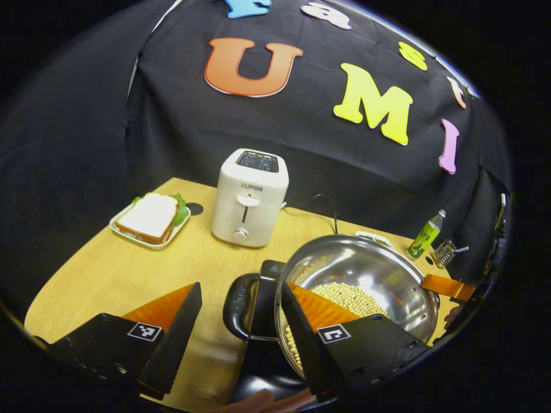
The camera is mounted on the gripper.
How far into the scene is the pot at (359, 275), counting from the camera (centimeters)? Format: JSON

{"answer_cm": 24.9}

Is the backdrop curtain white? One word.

No

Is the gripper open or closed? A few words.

It is open.

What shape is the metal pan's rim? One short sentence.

The metal pan's rim is round.

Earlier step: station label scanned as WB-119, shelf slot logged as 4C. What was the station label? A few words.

Station label WB-119

